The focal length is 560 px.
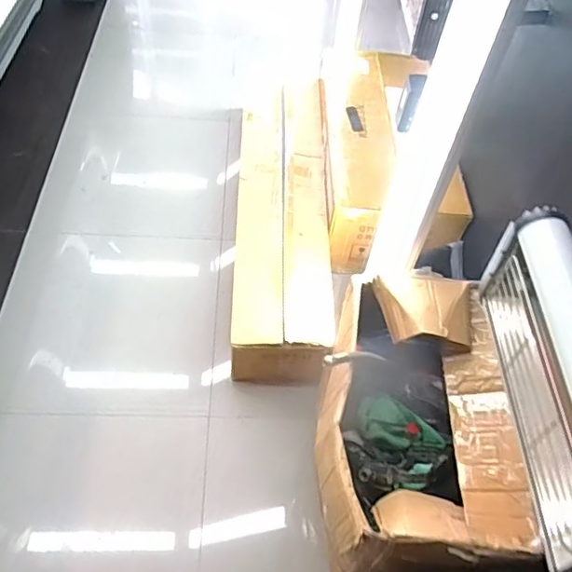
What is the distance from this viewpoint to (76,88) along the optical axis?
208.5 cm

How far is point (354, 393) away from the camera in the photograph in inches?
49.40

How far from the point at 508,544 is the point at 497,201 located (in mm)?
818

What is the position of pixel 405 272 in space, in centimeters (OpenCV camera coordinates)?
(26.0, -2.9, 122.3)

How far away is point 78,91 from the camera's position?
2097 millimetres

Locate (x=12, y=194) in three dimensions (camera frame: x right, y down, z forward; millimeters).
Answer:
(-835, -280, 1717)

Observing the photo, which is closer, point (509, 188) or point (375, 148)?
point (509, 188)

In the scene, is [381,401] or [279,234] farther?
[279,234]

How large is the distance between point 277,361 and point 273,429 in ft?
0.620

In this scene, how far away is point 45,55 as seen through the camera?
77.10 inches

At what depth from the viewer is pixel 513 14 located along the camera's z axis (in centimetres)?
78.7

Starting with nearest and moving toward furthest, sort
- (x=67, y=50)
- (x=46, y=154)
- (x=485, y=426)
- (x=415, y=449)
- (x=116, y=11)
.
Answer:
(x=485, y=426) < (x=415, y=449) < (x=46, y=154) < (x=67, y=50) < (x=116, y=11)

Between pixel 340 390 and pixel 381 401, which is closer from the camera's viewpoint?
pixel 340 390

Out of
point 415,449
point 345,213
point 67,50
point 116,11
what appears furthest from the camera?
point 116,11

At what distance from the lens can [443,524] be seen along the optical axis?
95.5 centimetres

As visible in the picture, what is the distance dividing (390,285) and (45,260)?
1443 millimetres

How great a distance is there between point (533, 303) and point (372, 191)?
0.986 m

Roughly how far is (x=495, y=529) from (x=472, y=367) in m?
0.320

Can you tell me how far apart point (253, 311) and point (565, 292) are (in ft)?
2.774

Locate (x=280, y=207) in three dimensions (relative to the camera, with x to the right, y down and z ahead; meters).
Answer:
(-0.015, -0.223, 1.596)

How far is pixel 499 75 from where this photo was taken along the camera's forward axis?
4.404ft

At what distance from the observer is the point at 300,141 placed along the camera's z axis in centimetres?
173.3

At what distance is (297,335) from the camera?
1.357 meters
